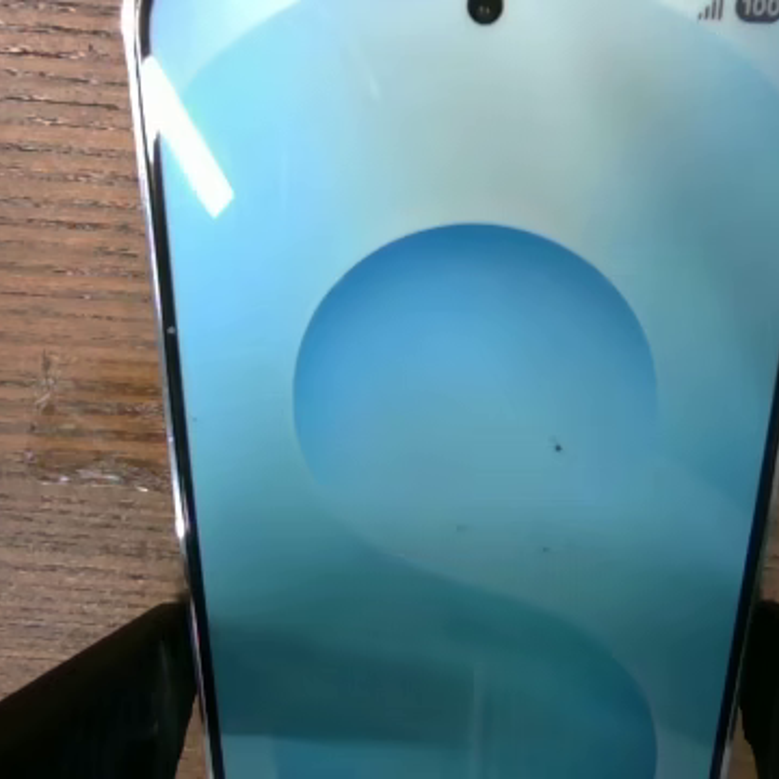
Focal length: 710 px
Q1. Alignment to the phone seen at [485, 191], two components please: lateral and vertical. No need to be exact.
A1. 0 centimeters to the right and 6 centimeters up, roughly.

